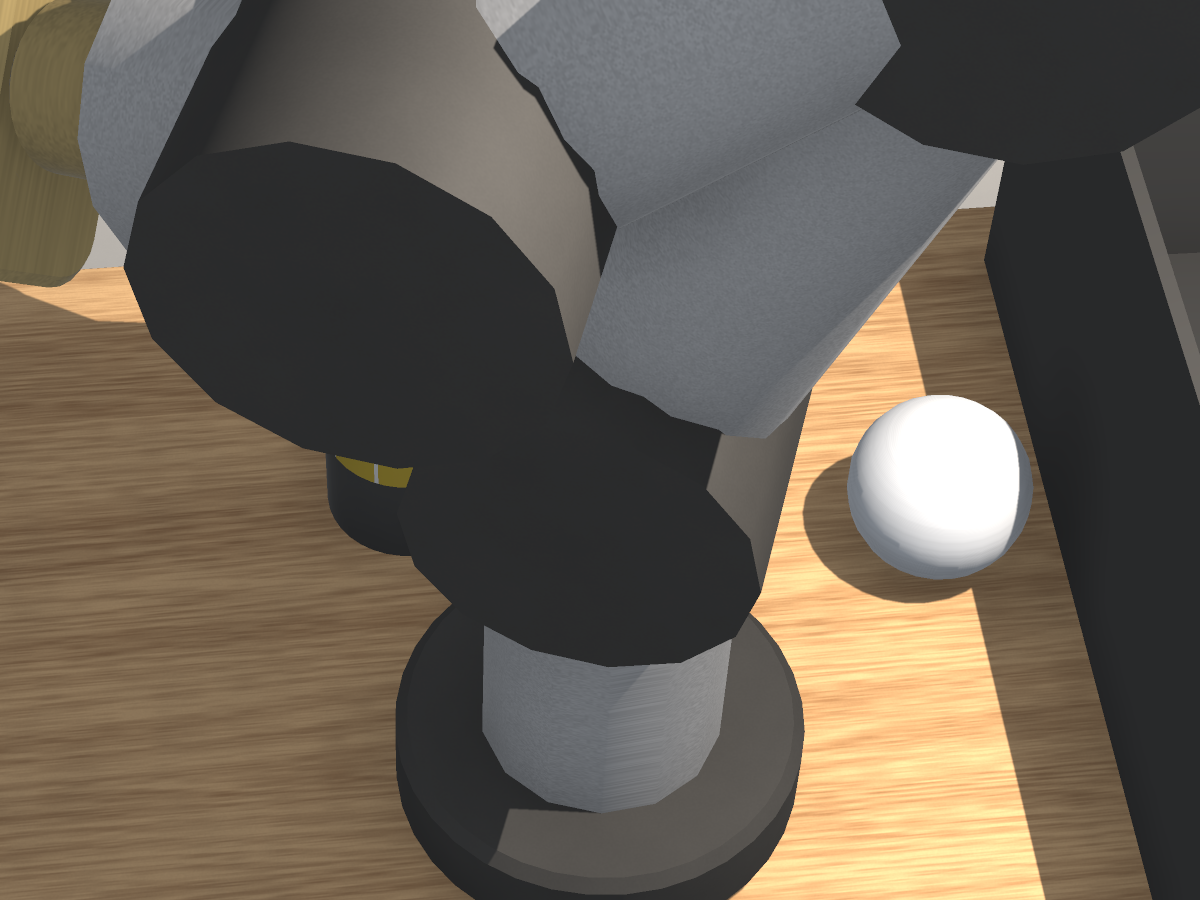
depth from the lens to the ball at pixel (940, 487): 1.02 meters
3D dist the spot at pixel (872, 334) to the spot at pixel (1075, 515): 0.13 meters
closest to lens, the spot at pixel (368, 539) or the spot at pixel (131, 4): The spot at pixel (131, 4)
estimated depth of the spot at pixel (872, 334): 1.14 meters
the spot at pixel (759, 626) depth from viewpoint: 1.01 meters
